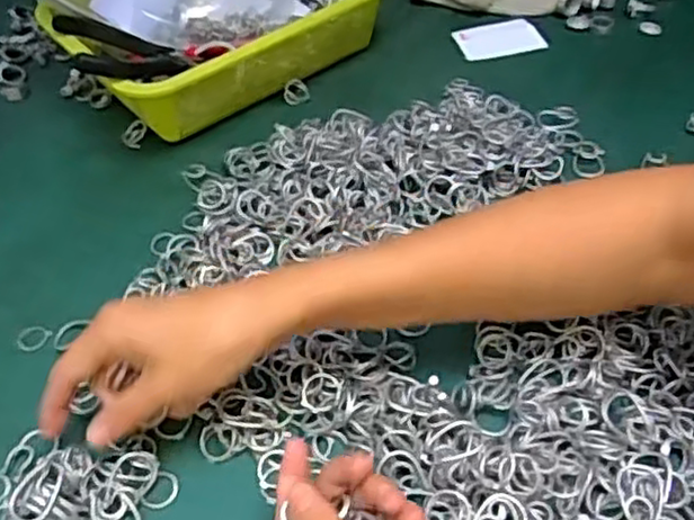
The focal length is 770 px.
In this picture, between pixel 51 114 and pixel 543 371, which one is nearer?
pixel 543 371

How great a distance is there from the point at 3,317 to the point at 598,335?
0.373m

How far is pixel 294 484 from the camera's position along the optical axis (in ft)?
1.089

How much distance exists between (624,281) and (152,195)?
1.165 ft

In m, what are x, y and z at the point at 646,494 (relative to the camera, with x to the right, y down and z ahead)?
(0.150, 0.117, 0.382)

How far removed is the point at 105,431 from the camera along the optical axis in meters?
0.386

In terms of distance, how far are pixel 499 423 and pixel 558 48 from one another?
0.398 m

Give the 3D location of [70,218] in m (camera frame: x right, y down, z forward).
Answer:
(-0.201, -0.030, 0.567)

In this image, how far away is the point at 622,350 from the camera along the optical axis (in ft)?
1.444

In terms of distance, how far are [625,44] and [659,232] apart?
0.389m

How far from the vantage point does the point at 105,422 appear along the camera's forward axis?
15.19 inches

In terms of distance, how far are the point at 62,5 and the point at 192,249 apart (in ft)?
0.797

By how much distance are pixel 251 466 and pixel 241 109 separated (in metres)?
0.324

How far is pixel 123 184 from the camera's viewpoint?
595 mm

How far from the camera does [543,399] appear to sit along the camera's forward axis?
0.426 meters

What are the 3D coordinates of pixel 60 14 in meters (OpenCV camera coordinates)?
(-0.224, -0.193, 0.609)

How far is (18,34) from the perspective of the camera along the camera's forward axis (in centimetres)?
74.3

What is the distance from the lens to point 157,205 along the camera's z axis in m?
0.573

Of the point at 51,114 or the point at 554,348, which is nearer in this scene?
the point at 554,348

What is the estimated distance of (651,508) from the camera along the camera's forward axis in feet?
1.236
